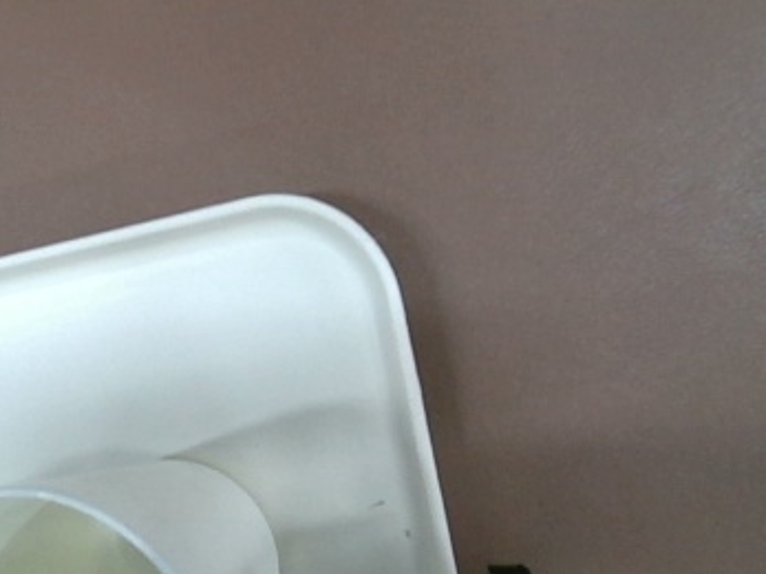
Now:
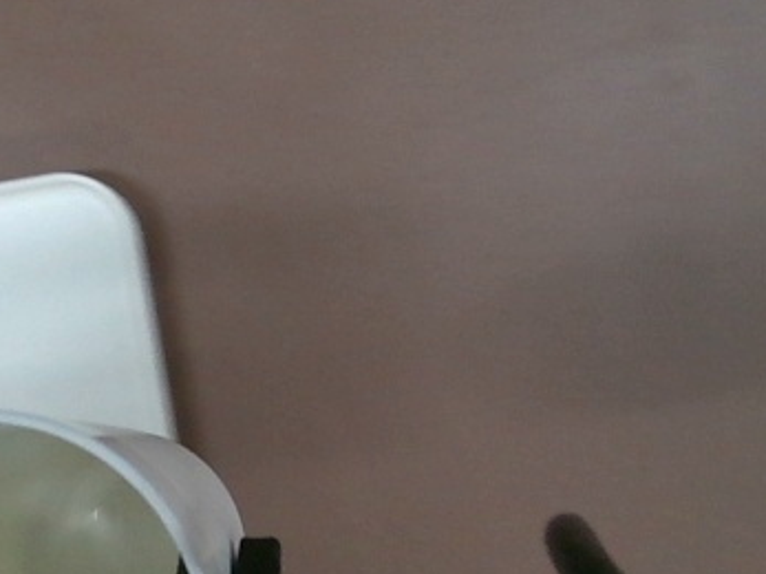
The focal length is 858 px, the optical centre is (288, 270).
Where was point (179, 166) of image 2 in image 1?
[468, 176]
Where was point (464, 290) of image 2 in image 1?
out of view
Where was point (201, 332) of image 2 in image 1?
[520, 472]
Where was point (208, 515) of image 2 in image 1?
moved
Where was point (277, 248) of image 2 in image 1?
[659, 312]
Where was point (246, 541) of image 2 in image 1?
on the gripper
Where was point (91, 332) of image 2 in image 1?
[316, 476]
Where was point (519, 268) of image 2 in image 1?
out of view
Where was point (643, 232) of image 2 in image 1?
out of view
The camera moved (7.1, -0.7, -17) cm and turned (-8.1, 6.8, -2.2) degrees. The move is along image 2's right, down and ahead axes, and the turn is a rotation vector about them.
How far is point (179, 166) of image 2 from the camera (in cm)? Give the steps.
Match in image 1: (468, 176)
Lens distortion: small
Without the rotation = (468, 176) rotated by (8.1, -6.8, 2.2) degrees = (373, 58)
Disparity in x = 373 - 179 = 194 px
Pixels from centre = 373 - 288 = 85 px
Depth = (focal length × move right - pixels from centre × move ahead) / disparity = (858 × 7.1 - 85 × (-17)) / 194 = (6091.8 - (-1445)) / 194 = 7536.8 / 194 = 38.8 cm
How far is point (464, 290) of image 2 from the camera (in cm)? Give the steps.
Match in image 1: out of view, so can't triangulate
Depth by eye ≈ 38.0 cm
